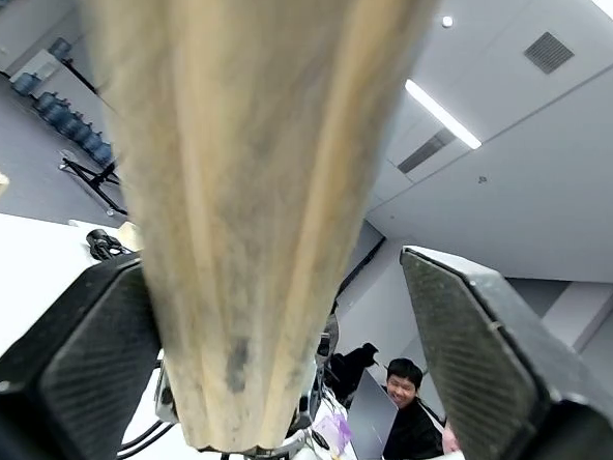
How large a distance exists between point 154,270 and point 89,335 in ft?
0.058

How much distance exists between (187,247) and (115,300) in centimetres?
1.7

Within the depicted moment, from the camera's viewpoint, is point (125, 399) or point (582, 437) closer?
point (582, 437)

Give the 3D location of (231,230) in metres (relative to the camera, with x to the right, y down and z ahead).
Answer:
(-0.015, 0.000, 0.062)

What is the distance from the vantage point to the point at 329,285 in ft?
0.251

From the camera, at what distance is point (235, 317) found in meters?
0.073

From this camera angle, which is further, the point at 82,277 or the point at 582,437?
the point at 82,277

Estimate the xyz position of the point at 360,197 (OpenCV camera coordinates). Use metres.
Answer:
(0.011, -0.007, 0.065)

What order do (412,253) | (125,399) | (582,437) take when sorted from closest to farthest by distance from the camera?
(582,437) < (125,399) < (412,253)

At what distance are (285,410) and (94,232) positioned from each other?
85.1cm

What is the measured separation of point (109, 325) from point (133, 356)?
1.0 centimetres

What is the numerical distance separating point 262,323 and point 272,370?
20 mm

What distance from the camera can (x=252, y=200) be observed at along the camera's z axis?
60mm

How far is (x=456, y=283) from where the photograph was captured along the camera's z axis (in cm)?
6.8

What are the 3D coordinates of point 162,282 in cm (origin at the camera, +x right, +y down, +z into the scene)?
(-3.3, 1.2, 7.0)

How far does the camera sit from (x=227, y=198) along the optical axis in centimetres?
6.0

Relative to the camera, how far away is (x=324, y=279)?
0.074 m

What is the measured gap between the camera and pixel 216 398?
0.090 m

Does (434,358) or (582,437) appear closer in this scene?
(582,437)

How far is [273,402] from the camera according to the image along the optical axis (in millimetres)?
97

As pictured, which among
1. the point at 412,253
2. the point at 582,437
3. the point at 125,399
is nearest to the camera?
the point at 582,437

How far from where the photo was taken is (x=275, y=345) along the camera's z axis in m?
0.082
